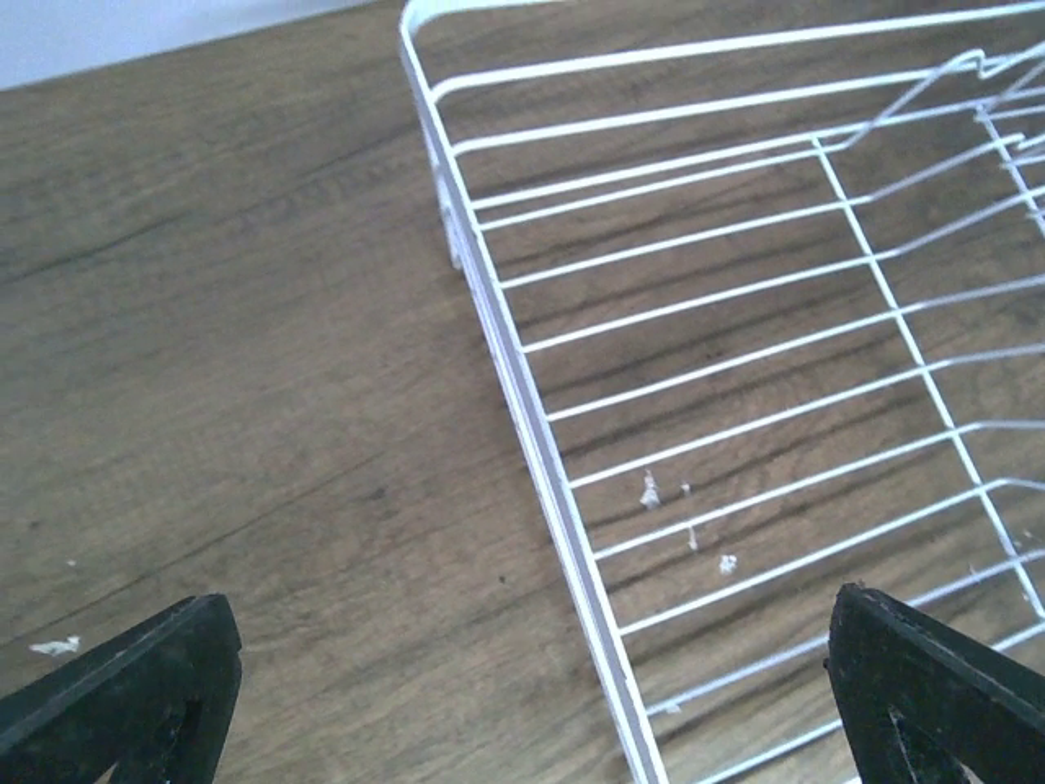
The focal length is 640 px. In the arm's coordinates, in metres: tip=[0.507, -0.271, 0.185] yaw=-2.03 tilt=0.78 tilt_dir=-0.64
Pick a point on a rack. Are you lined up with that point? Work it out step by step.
Rack: at (851, 203)
Going straight down, the gripper lands at: (457, 621)
Error right in the image ≈ 0.205 m
Error up in the image ≈ 0.212 m
Image right, in the arm's axes = (cos(yaw), sin(yaw)) = (cos(-2.03), sin(-2.03)) = (-0.443, -0.896)
Image up, in the arm's axes = (-sin(yaw), cos(yaw)) = (0.896, -0.443)
Move = error right × image right + error up × image up = 0.205 × (-0.443, -0.896) + 0.212 × (0.896, -0.443) = (0.099, -0.278) m
New position = tip + move = (0.507, -0.271) + (0.099, -0.278) = (0.606, -0.549) m
Distance to move = √(0.099² + (-0.278)²) = 0.295 m
Lined up (within 0.02 m)? 0.295 ≥ 0.02, so no
